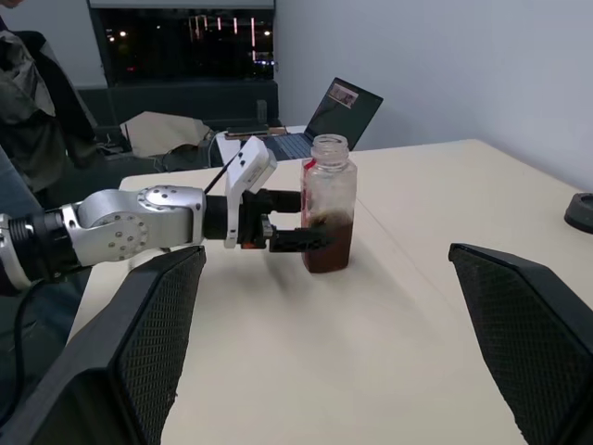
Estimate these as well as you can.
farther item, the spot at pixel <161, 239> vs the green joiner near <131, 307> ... Not in frame
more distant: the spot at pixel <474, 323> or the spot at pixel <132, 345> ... The spot at pixel <474, 323>
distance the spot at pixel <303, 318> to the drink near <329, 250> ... 3.6 inches
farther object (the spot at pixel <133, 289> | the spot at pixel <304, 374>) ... The spot at pixel <304, 374>
